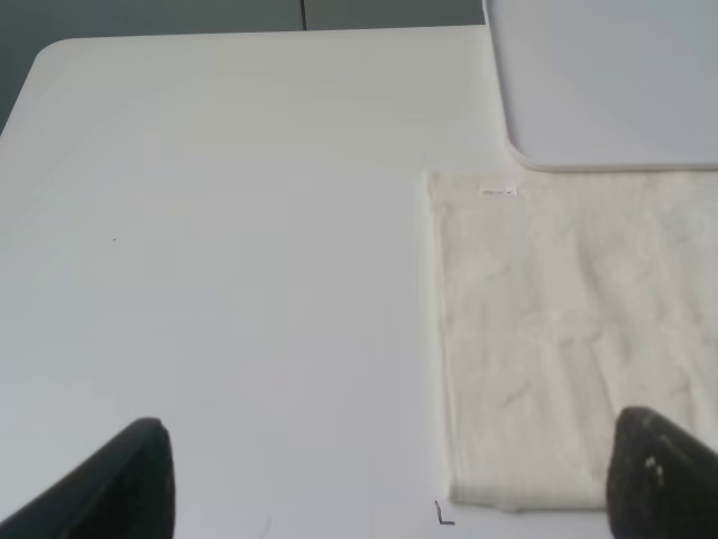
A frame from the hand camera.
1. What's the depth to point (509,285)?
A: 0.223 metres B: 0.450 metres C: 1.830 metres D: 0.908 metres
B
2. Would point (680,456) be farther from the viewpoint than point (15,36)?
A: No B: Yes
A
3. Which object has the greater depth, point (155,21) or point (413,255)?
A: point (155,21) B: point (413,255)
A
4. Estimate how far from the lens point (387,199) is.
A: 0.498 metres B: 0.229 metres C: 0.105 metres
A
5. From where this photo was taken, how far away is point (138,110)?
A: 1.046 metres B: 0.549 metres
B
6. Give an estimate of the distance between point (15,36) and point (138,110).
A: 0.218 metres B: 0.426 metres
A
